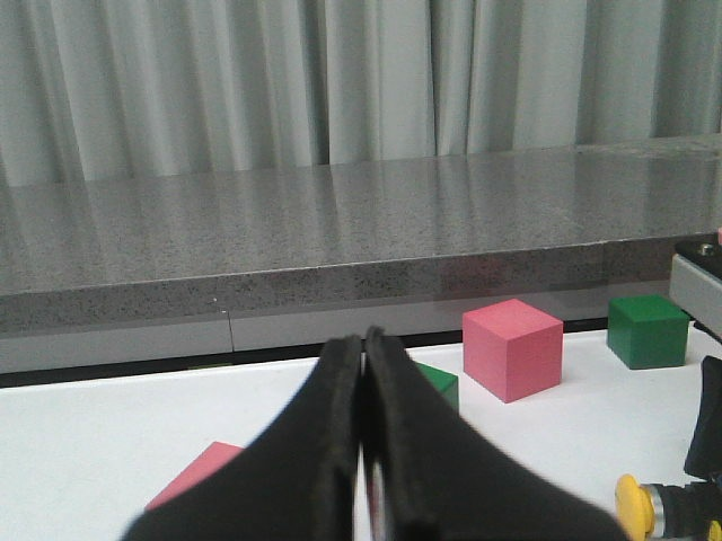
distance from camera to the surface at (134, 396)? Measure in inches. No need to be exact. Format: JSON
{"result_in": 20}
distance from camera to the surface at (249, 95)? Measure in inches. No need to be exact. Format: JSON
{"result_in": 43}
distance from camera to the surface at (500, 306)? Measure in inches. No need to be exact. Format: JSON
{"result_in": 20}
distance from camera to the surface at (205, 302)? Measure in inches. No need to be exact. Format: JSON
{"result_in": 21}
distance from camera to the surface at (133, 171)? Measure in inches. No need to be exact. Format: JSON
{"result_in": 46}
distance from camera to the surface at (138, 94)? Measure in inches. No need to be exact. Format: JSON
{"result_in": 43}
